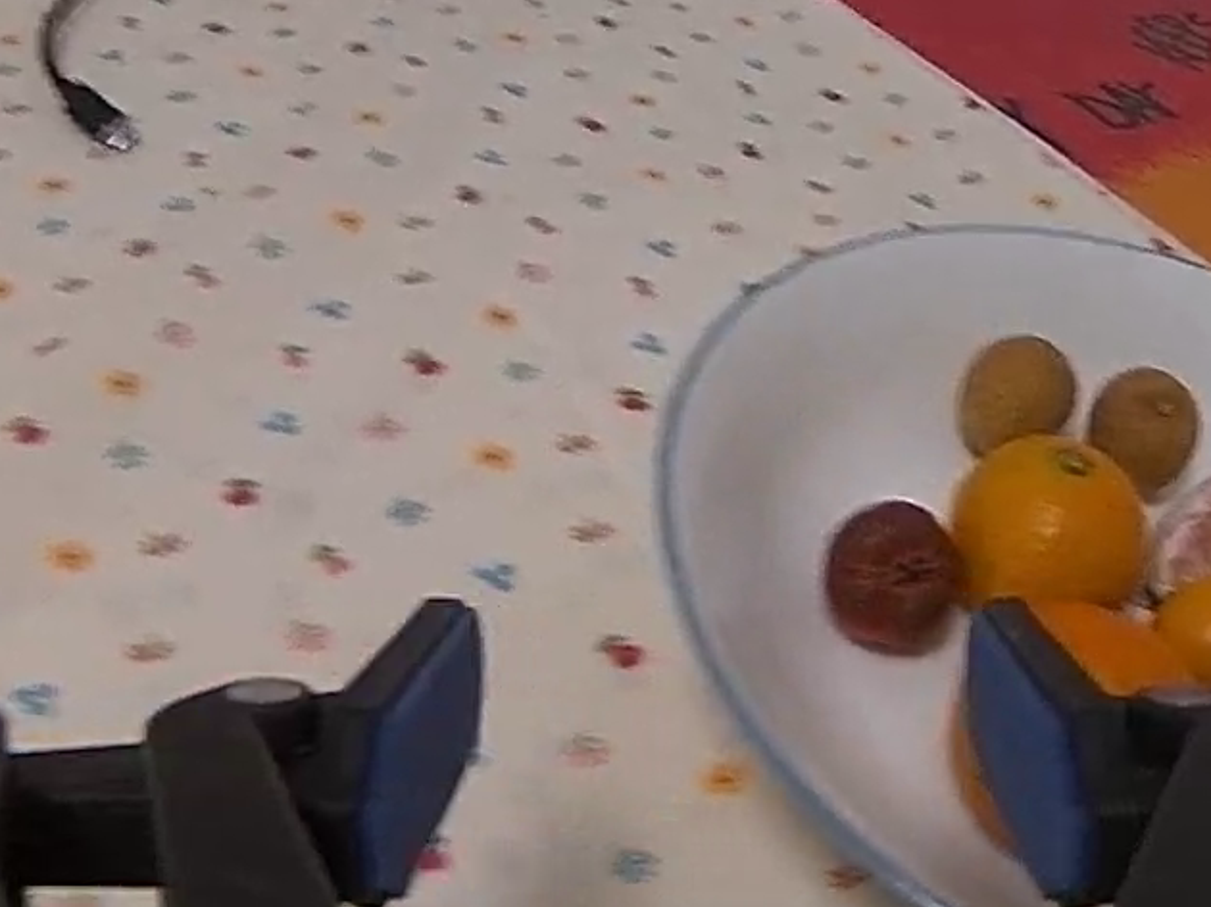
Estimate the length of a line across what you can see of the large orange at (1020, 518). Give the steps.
Actual size ≈ 3.8 cm
Endpoints: (948, 517), (1144, 520)
Size in pixels = √((1144 − 948)² + (520 − 517)²) = 196 px
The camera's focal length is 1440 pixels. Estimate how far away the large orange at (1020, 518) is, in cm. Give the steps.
Depth = focal length × actual size / size in pixels = 1440 × 3.8 / 196 = 27.9 cm
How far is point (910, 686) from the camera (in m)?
0.255
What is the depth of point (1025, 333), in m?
0.325
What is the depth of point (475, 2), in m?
0.461
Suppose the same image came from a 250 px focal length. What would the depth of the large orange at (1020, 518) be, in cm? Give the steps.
Depth = focal length × actual size / size in pixels = 250 × 3.8 / 196 = 4.8 cm
